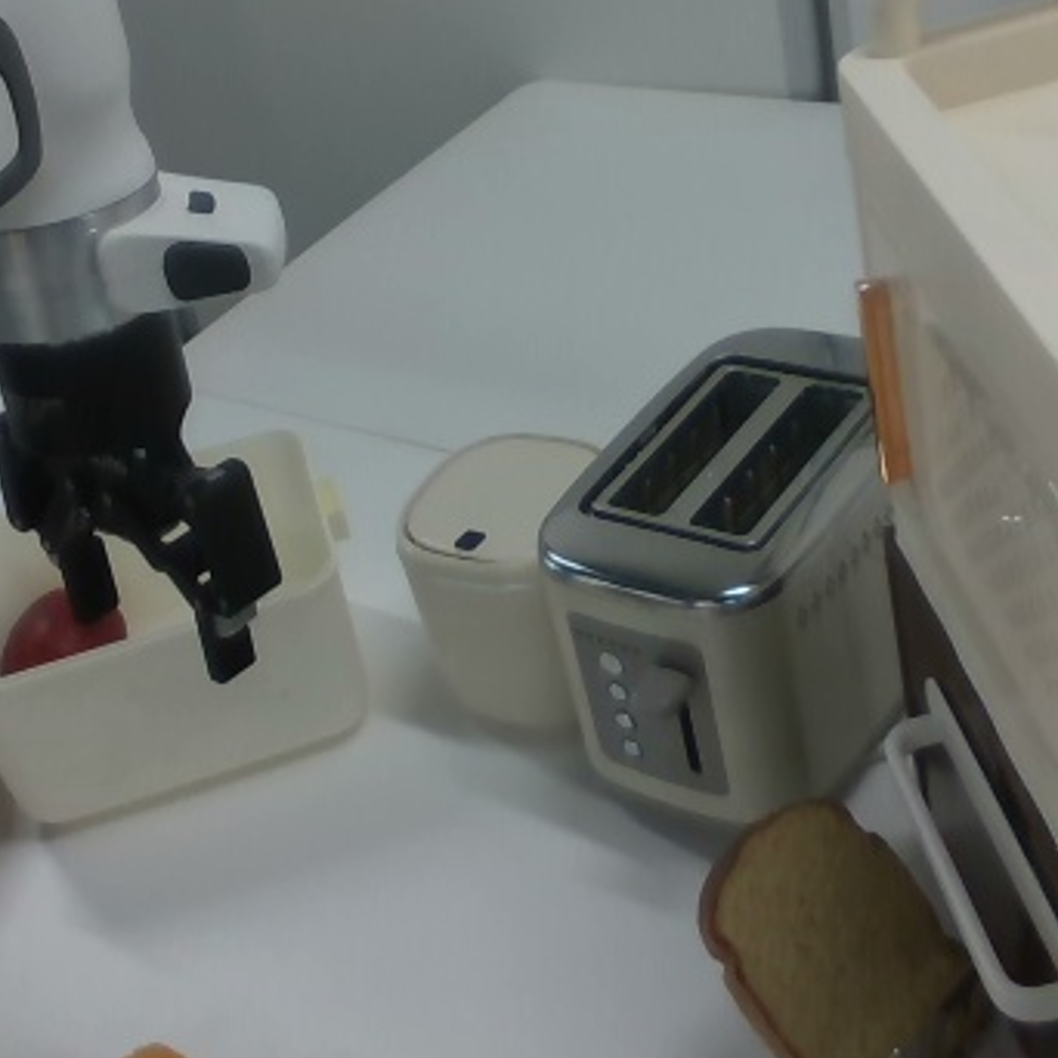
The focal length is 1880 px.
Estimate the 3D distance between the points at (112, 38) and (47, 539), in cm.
24.5
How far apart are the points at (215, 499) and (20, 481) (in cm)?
13.0
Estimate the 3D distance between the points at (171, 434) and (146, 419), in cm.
1.5
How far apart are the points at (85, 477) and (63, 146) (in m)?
0.161
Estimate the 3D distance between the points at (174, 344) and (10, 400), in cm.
6.9
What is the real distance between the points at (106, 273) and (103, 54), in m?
0.081
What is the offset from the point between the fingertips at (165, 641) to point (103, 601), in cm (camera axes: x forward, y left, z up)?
2.6, 3.3, 1.6
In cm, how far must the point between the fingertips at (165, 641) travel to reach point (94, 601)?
4.5
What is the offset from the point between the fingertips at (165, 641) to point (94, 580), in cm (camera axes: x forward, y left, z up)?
1.9, 3.5, 2.6
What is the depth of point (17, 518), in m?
0.844
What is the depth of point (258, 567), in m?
0.770
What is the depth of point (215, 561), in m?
0.751
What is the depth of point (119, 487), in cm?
77.2
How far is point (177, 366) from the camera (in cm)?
76.1
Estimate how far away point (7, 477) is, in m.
0.833
